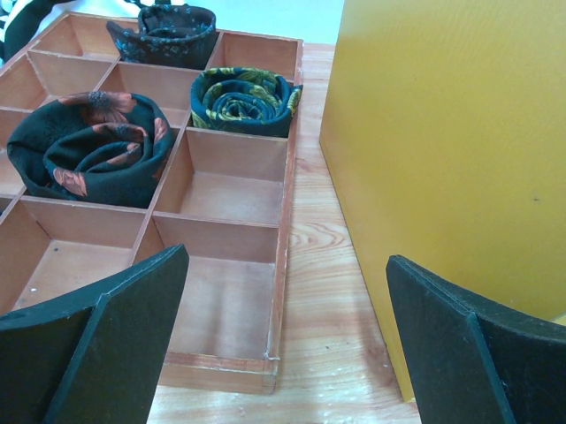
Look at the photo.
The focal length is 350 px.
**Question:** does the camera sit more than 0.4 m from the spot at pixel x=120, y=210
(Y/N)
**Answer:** N.

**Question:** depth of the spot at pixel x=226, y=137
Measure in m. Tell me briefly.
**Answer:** It's 0.272 m away.

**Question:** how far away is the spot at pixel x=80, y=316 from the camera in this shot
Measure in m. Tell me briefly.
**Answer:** About 0.074 m from the camera.

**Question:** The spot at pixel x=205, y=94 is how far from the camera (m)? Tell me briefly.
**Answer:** It's roughly 0.297 m from the lens.

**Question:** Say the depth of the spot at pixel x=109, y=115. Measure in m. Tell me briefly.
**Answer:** About 0.251 m.

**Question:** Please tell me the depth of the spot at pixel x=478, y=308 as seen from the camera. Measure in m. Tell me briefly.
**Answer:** Maybe 0.087 m.

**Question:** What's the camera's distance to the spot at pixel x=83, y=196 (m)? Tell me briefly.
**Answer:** Close to 0.216 m.

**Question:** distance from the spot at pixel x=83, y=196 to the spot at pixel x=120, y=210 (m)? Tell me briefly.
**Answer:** Approximately 0.025 m.

